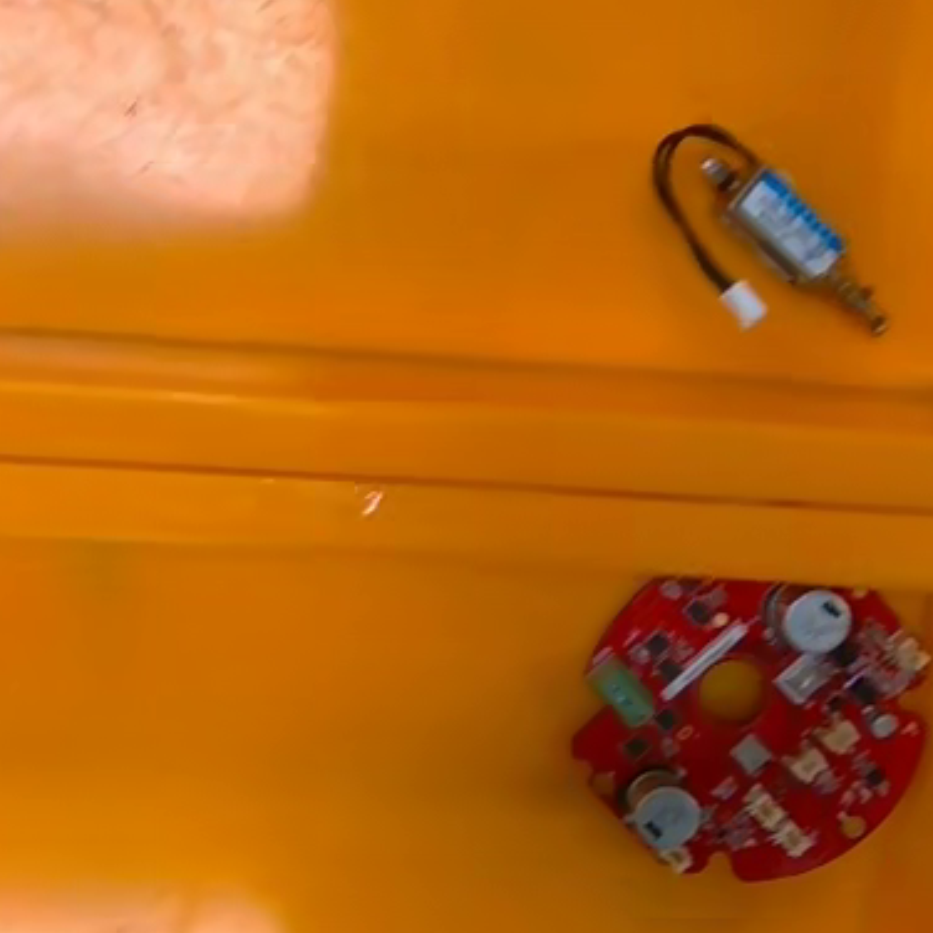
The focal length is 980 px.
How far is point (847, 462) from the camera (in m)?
0.19
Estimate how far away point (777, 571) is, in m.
0.19
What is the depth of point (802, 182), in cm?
23.8
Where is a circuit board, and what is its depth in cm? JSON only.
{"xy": [830, 740], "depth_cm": 25.9}
